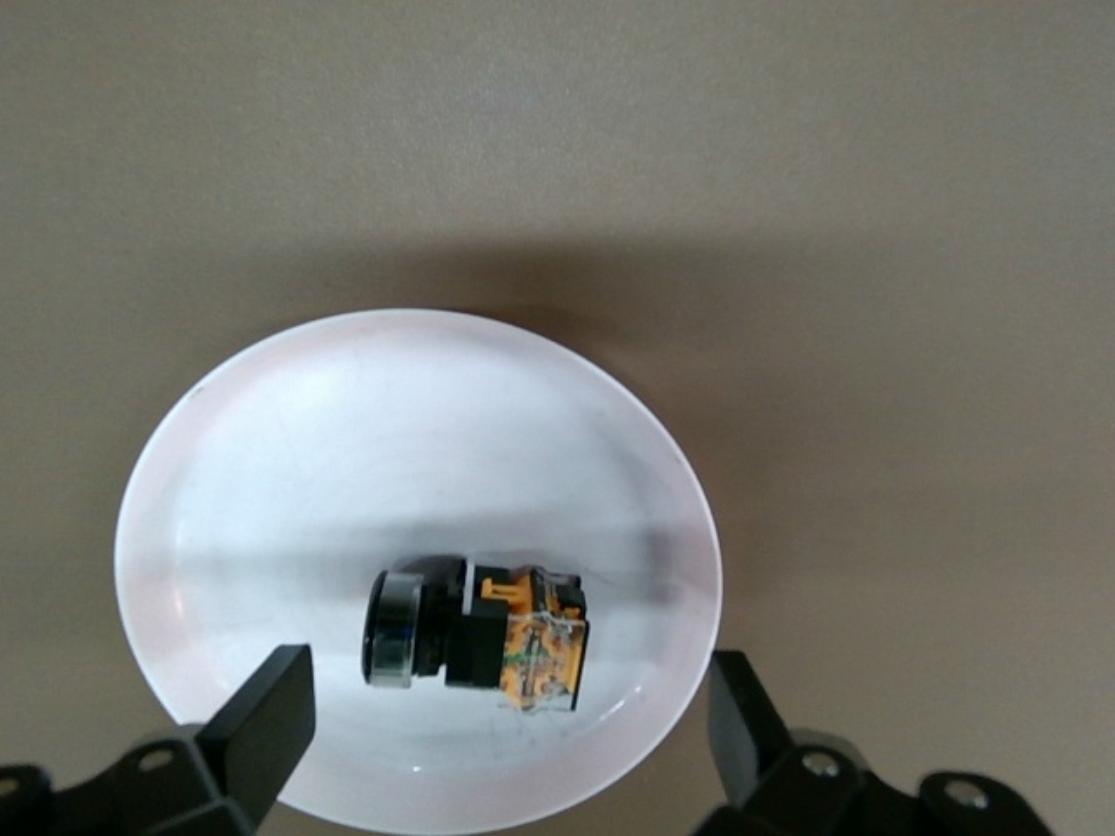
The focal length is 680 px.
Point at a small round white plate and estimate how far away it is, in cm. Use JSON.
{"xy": [358, 444], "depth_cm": 21.0}
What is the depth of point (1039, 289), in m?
0.202
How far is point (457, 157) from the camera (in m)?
0.188
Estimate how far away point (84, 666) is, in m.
0.234
